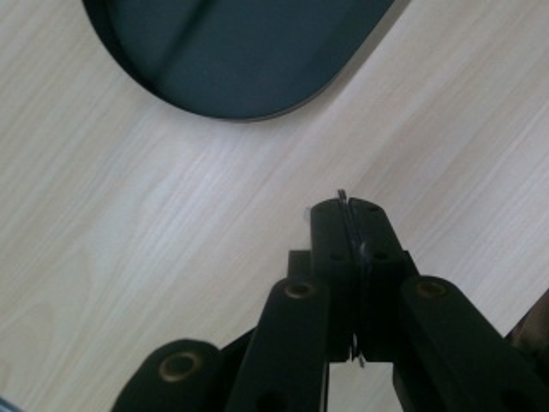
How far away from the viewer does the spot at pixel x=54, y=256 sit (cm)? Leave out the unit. 24.6
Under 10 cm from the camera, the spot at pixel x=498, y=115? No.
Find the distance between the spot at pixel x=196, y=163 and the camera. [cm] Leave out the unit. 22.8
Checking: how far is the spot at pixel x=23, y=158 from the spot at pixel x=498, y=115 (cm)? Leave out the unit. 28.9
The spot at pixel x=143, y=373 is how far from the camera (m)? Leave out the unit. 0.056
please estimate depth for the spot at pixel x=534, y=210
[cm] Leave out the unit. 22.3
